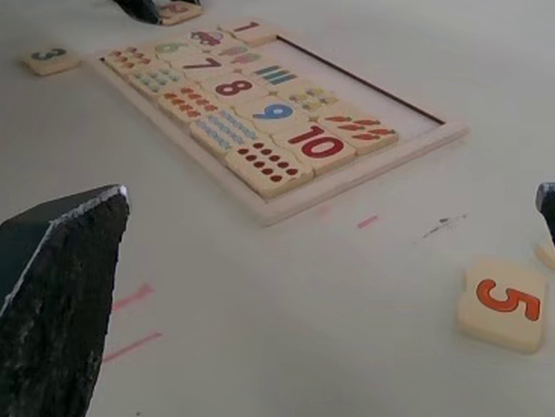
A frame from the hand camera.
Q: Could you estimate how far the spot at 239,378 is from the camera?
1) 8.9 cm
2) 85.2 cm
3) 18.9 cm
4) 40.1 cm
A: 3
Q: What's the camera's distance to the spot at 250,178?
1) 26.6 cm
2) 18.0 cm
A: 1
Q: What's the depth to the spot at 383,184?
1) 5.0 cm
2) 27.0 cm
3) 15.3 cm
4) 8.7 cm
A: 2
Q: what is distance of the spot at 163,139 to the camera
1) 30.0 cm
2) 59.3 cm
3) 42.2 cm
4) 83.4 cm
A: 1
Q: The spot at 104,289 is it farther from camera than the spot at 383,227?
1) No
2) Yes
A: 1
